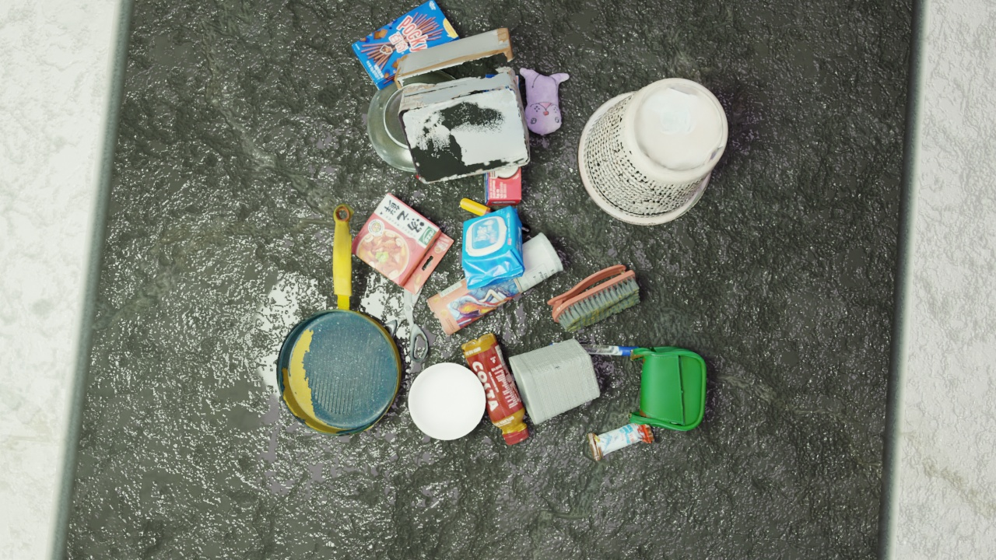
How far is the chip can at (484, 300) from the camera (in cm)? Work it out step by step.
Opposite edges: (436, 317), (554, 248)
Actual span parallel to the image plane ≈ 21.8 cm
Apparent span = √((554 − 436)² + (317 − 248)²) = 137 px
Focal length ≈ 710 px
Distance = focal length × actual span / apparent span = 710 × 21.8 / 137 = 113.0 cm
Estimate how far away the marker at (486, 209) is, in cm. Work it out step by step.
Opposite edges: (459, 201), (529, 228)
Actual span parallel to the image plane ≈ 12.2 cm
Apparent span = √((529 − 459)² + (228 − 201)²) = 75 px
Distance = focal length × actual span / apparent span = 710 × 12.2 / 75 = 115.5 cm
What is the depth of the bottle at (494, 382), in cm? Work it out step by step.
Opposite edges: (476, 338), (519, 441)
Actual span parallel to the image plane ≈ 17.8 cm
Apparent span = √((519 − 476)² + (441 − 338)²) = 112 px
Distance = focal length × actual span / apparent span = 710 × 17.8 / 112 = 112.8 cm
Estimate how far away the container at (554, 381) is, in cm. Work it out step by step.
Opposite edges: (518, 390), (592, 364)
Actual span parallel to the image plane ≈ 12.3 cm
Apparent span = √((592 − 518)² + (390 − 364)²) = 78 px
Distance = focal length × actual span / apparent span = 710 × 12.3 / 78 = 112.0 cm
